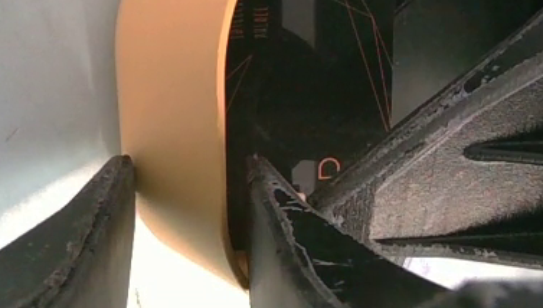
Input: distance from the spot at (295, 164) to the spot at (427, 33)?
1) 49 mm
2) 27 mm
3) 89 mm
Output: 1
Input: Where along the depth axis is the spot at (295, 164), counting from the camera?
1) 347 mm
2) 81 mm
3) 718 mm
4) 168 mm
Output: 4
Input: Tell me whether the spot at (244, 130) is closer to the camera than the spot at (500, 161).
1) No
2) Yes
Output: 1
Input: What's the z-distance of the spot at (278, 261) from the camera?
1) 194 mm
2) 91 mm
Output: 2
Input: please estimate depth for the spot at (406, 97)
1) 174 mm
2) 120 mm
Output: 1
Input: Which is the closer of the two, the spot at (438, 187) or the spot at (427, 33)?
1) the spot at (438, 187)
2) the spot at (427, 33)
Output: 1
